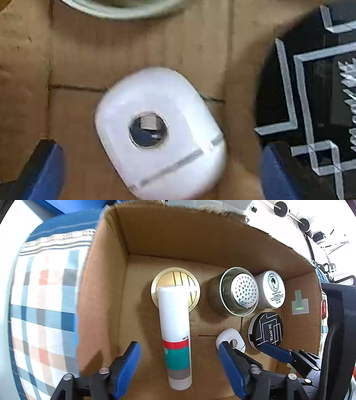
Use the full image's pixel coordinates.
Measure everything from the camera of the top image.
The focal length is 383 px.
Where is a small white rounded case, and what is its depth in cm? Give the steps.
Pixel: (161, 152)
Edges: (126, 76), (195, 197)
Span in the image = √((195 − 126)² + (197 − 76)²) = 139 px
True span ≈ 5.3 cm
Depth = focal length × true span / span in the image = 383 × 5.3 / 139 = 14.6 cm
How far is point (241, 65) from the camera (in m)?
0.15
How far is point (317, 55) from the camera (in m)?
0.12
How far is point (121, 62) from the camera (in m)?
0.16
